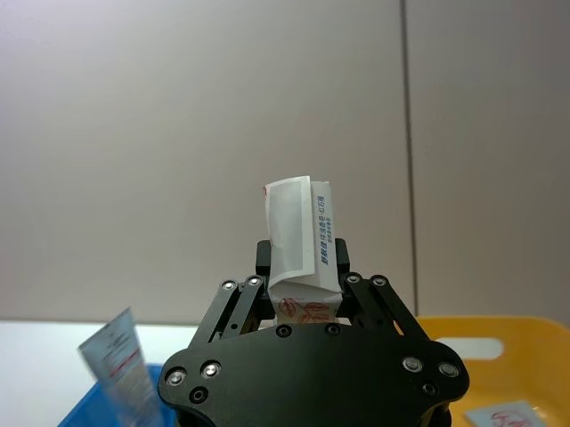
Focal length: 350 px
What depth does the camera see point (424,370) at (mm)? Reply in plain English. The range from the camera to point (424,370) is 103 millimeters.
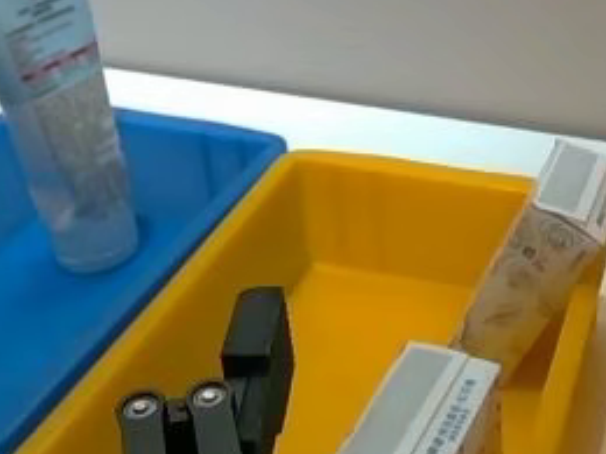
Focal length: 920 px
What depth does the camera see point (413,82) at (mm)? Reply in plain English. The range from the camera to point (413,82) is 628 millimeters.
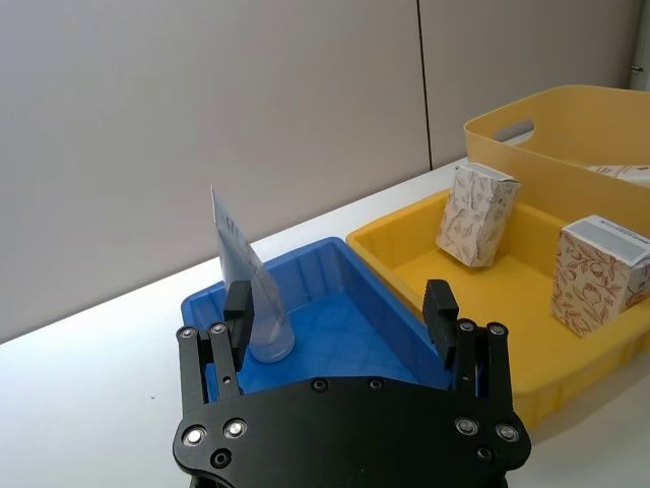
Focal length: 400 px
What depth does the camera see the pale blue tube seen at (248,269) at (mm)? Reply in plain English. The range from the camera to the pale blue tube seen at (248,269) is 286 millimeters.
